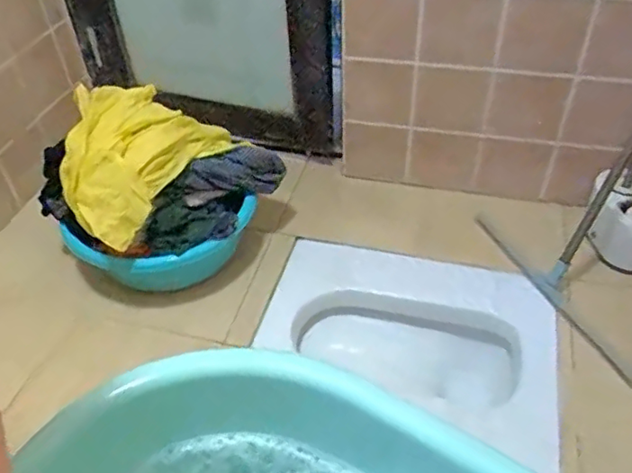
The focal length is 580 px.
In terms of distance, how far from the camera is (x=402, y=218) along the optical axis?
1.372 meters

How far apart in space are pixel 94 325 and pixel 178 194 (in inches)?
11.15

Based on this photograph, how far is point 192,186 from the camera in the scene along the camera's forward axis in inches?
42.75

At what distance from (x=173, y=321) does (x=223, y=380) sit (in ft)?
1.804

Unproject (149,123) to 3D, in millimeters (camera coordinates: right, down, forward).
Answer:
(-310, -211, 1087)

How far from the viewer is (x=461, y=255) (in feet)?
4.300

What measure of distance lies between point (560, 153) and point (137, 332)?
981mm

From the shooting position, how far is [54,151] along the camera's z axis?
3.444ft

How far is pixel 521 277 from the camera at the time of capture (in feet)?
3.748

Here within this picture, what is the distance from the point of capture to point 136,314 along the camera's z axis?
1.117m

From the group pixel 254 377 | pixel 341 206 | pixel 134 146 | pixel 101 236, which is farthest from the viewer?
pixel 341 206

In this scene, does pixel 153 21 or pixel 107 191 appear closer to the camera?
pixel 107 191

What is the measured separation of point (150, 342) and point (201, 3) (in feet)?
2.654

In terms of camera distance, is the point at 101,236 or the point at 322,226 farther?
the point at 322,226

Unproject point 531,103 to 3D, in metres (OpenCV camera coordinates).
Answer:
(0.426, -0.262, 1.152)

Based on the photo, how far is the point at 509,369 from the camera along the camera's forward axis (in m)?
1.089

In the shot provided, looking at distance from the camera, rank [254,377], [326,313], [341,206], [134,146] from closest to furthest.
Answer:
[254,377] < [134,146] < [326,313] < [341,206]

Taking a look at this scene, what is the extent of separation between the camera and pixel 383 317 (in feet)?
3.882

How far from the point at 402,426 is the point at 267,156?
0.708m

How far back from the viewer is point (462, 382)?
3.665 feet

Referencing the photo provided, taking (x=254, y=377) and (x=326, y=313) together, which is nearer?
(x=254, y=377)

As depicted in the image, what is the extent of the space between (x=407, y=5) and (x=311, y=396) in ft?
2.508

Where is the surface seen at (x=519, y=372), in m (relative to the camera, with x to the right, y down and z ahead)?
(0.375, 0.252, 1.077)
